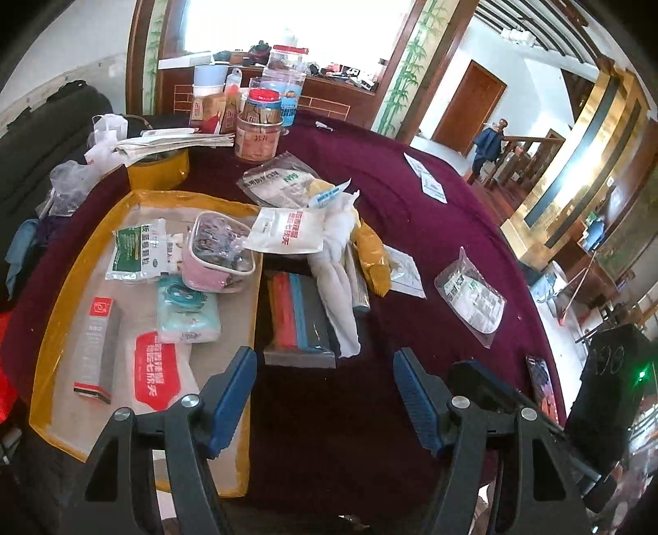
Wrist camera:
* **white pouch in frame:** yes
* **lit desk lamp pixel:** not in view
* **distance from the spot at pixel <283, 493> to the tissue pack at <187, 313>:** 6.6in
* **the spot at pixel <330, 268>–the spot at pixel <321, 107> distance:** 47.0in
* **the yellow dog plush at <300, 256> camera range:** not visible
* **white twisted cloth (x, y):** <335, 271>
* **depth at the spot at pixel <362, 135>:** 26.3in
